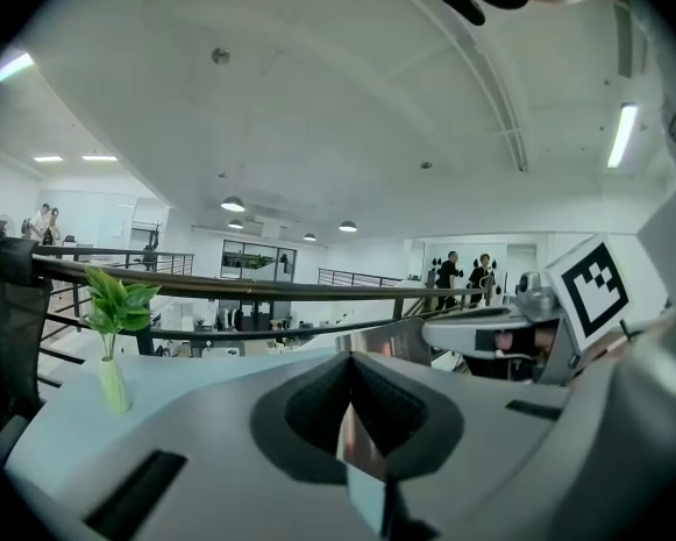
### How much distance separates the camera from point x=268, y=152, in feet?
About 10.5 ft

### How much distance separates the camera from point x=287, y=182, in feet?
About 14.4 ft

### How much distance separates the camera from point x=407, y=205, in feet?
About 14.3 ft

### How much distance separates the camera from point x=246, y=119, in feet?
About 7.3 ft

### How much distance separates the camera from point x=468, y=157, in feet?
About 8.6 ft

